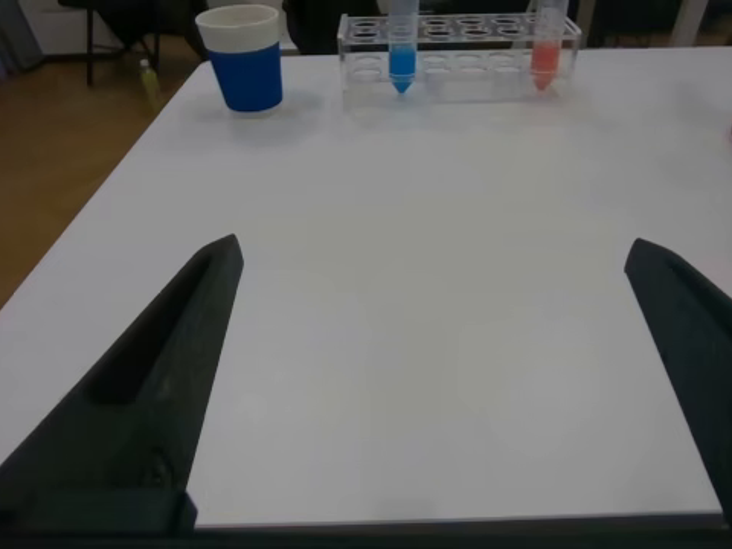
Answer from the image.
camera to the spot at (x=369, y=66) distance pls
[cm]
53.9 cm

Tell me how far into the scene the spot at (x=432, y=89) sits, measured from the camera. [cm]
52.5 cm

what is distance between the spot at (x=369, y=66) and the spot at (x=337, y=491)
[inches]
17.9 in

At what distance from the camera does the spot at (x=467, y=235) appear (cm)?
35.1 cm

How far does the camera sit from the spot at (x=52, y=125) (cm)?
224.4 cm

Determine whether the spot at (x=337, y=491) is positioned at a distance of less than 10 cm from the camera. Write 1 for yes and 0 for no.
0

